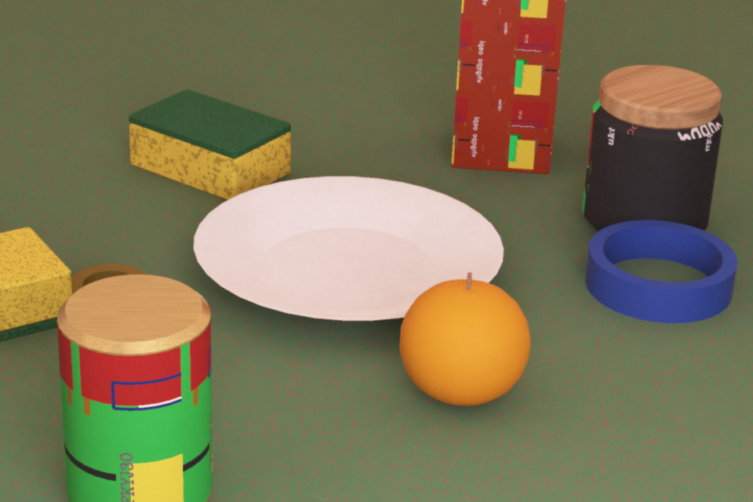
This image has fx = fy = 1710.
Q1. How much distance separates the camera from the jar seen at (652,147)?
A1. Its depth is about 111 centimetres.

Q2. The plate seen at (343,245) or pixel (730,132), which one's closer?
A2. Looks like the plate seen at (343,245).

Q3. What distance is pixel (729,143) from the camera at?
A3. The depth is 130 centimetres.

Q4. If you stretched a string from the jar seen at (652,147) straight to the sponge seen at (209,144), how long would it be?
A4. Somewhere around 30 centimetres.

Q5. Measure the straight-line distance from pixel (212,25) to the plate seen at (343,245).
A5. My estimate is 43 centimetres.

